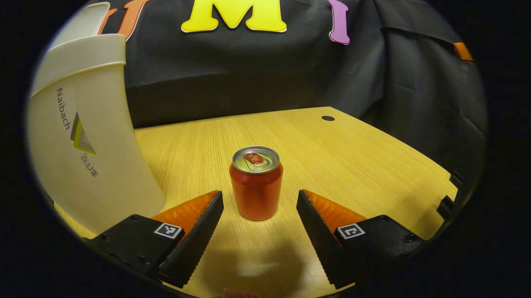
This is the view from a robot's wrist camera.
the pop can how wide
In centimetres, please. No need to be exact. Say it as you would aloud.
Five centimetres.

What distance is the wooden desktop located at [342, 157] from the camera at, in centimetres? No need to be exact. Say it as you would aloud.
Thirty-three centimetres.

How far back from the lens is the pop can, in centimetres? No need to be exact. Say it as you would aloud.
Fifteen centimetres.

How far are the pop can located at [256, 182] and the wooden desktop from each other, in centimetres? No need to be exact. Say it as you would aloud.
Twenty-six centimetres.

